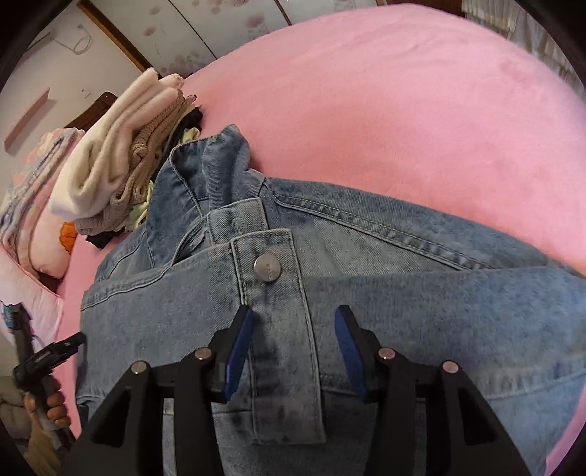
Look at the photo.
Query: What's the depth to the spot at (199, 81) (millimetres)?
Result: Looks like 630 mm.
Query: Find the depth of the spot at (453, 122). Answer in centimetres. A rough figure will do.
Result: Estimated at 13 cm.
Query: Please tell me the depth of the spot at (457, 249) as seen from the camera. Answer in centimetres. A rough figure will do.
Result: Approximately 10 cm.
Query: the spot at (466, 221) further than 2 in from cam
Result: yes
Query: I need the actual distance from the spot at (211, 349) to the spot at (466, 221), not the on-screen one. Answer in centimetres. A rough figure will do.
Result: Estimated: 14 cm.
